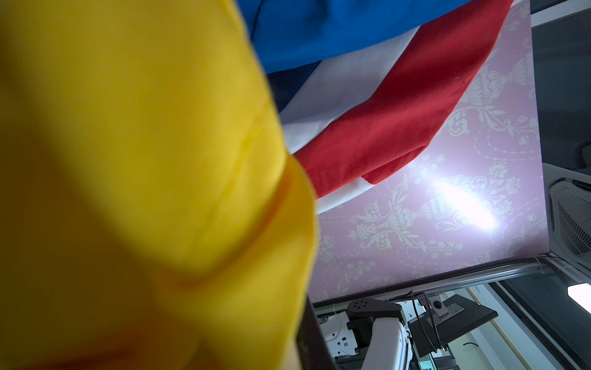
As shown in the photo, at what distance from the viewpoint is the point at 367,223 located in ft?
2.281

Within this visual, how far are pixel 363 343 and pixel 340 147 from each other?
469mm

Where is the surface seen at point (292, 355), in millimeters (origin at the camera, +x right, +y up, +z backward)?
(0, -53, -67)

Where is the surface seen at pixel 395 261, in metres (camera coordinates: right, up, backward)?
(0.358, -0.264, -0.730)

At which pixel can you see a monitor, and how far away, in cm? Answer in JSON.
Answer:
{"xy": [454, 320], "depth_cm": 62.8}

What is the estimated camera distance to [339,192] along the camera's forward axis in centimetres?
19.2

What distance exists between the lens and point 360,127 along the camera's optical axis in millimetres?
149

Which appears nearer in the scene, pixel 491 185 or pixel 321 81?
pixel 321 81

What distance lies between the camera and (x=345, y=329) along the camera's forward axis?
453mm

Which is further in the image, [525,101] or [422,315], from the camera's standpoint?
[422,315]

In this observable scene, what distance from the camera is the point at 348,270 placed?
768 mm

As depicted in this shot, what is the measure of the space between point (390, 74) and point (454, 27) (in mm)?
49

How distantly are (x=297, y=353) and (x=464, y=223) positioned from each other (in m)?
0.798

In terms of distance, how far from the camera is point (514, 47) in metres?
0.496

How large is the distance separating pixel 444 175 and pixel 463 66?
56.1 cm

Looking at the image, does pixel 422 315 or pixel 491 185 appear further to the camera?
pixel 422 315

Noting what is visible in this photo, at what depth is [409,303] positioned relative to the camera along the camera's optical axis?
0.726 m

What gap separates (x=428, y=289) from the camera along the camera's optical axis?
71.4cm
